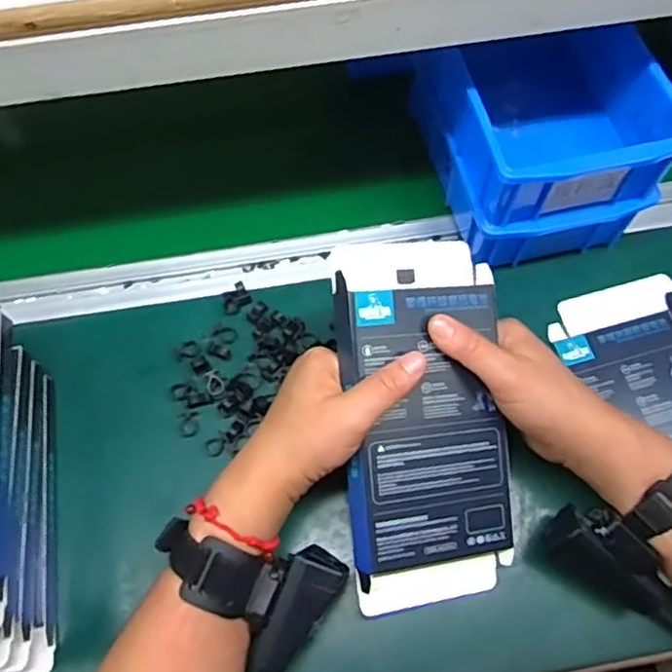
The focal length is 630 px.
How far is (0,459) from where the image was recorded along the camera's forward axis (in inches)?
15.16

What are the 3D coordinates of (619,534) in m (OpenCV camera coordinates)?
(0.165, 0.115, 0.369)

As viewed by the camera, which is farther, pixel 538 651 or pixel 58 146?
pixel 58 146

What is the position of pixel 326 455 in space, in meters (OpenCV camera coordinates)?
(-0.005, 0.067, 0.354)

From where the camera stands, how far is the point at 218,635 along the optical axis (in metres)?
0.345

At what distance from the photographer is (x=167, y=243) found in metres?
0.766

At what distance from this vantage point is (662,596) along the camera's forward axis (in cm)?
38.7

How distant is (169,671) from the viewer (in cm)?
33.4

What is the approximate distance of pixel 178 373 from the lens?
1.519ft

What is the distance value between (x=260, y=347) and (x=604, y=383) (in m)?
0.255

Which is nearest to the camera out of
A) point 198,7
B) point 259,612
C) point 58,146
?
point 198,7

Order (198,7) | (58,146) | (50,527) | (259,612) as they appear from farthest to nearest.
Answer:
(58,146), (50,527), (259,612), (198,7)

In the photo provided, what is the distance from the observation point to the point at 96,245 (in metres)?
0.744

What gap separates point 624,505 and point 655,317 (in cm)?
17.2

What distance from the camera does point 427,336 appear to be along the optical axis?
0.385 metres

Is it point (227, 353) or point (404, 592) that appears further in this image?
point (227, 353)

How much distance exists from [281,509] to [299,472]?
2.7cm

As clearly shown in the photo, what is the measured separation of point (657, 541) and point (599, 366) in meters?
0.137

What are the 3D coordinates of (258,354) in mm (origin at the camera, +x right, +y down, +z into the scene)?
(-58, 14, 471)

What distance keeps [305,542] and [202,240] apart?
1.494 ft

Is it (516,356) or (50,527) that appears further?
(50,527)

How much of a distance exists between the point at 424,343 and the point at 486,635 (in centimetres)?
18.9

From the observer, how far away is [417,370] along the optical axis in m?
0.367
